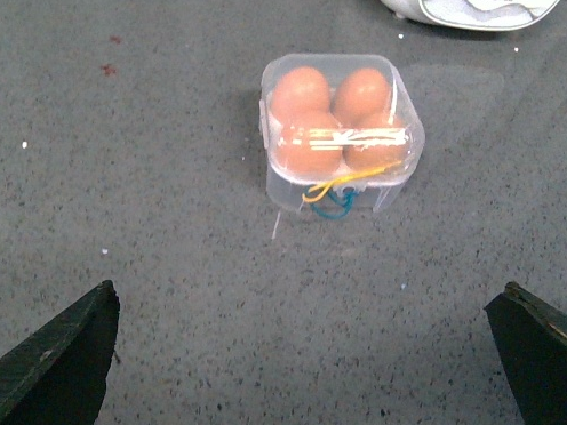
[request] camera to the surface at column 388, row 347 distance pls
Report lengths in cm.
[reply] 25.8 cm
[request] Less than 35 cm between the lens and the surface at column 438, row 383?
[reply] yes
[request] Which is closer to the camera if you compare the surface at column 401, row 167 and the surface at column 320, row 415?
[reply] the surface at column 320, row 415
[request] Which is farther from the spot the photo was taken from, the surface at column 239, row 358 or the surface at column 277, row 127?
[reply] the surface at column 277, row 127
